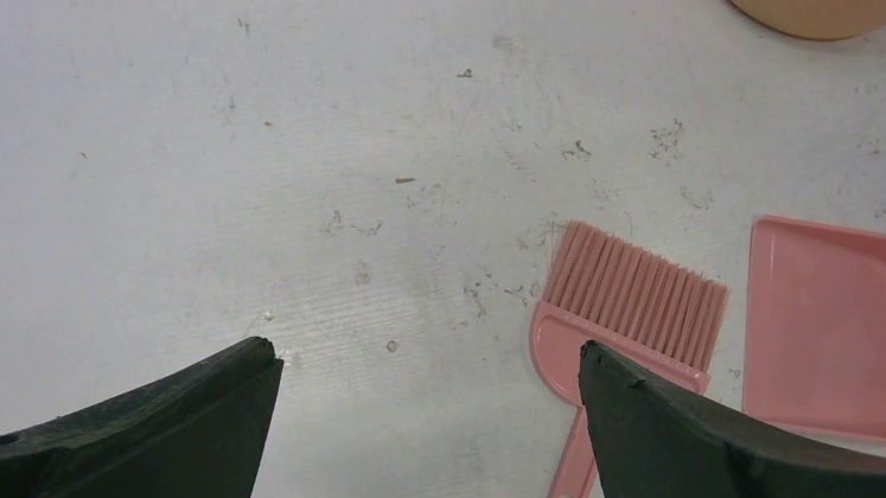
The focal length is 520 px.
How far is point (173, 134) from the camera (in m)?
0.329
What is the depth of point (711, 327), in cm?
34.5
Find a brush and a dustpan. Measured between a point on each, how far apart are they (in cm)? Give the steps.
Brush: at (629, 301), depth ≈ 33.9 cm
Dustpan: at (846, 374), depth ≈ 34.9 cm
Difference across the image ≈ 16.2 cm
Depth difference = 34.9 - 33.9 = 1.0 cm
Straight-line distance = √(difference across the image² + depth difference²) = √(16.2² + 1.0²) = 16.2 cm
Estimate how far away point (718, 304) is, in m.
0.348
